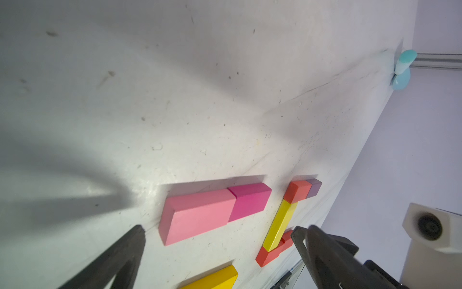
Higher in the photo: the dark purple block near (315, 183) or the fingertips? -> the dark purple block near (315, 183)
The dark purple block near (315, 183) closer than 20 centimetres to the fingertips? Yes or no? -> no
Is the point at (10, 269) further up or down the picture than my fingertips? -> down
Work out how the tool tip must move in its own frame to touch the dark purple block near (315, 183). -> 16.5 centimetres to the right, then 11.2 centimetres down, then 17.5 centimetres forward
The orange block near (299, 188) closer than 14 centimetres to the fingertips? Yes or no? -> no
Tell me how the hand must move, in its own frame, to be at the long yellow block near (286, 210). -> 9.4 centimetres to the right, then 11.8 centimetres down, then 12.2 centimetres forward
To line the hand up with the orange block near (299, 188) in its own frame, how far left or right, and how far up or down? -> 11.1 centimetres to the right, then 8.2 centimetres down
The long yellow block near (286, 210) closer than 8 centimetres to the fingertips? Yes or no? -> no
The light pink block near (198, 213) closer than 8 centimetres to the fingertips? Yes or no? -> yes
